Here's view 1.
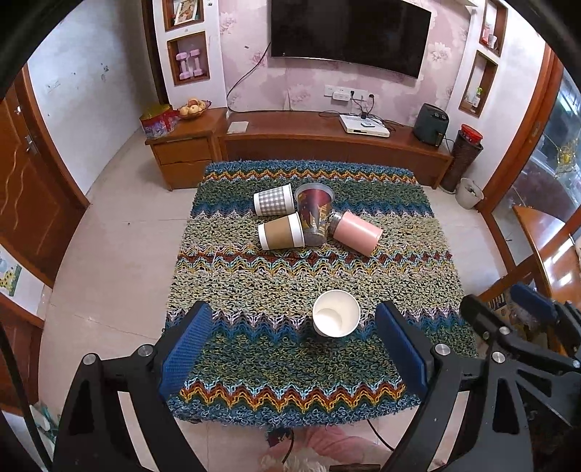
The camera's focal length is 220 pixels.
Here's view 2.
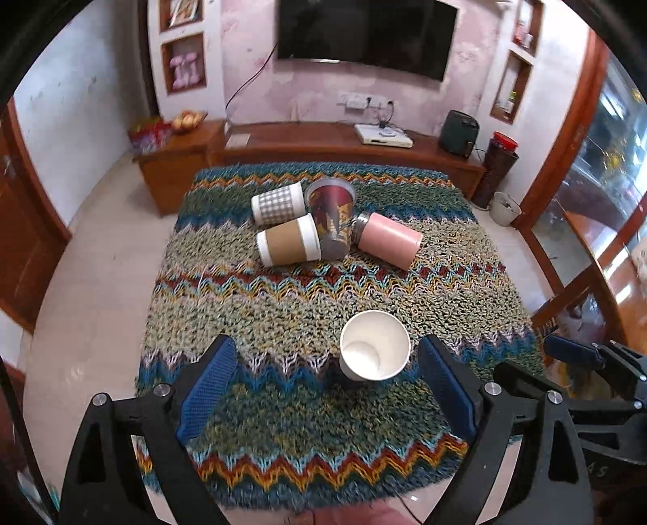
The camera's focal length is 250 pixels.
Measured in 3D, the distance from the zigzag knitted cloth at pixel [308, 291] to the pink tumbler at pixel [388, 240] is 6 inches.
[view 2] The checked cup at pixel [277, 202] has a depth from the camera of 15 inches.
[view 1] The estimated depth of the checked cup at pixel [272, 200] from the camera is 19 inches.
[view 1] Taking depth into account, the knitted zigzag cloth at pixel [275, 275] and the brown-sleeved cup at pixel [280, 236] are 3 inches apart.
